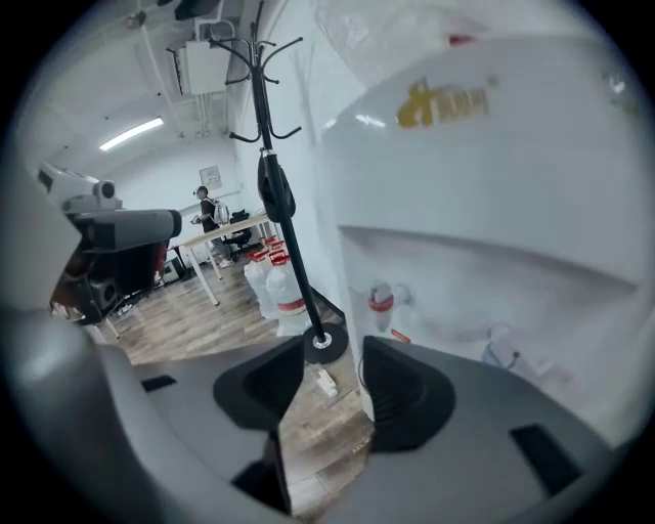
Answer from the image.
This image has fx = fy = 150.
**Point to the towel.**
I'd need a view that shows the towel, and this one doesn't.

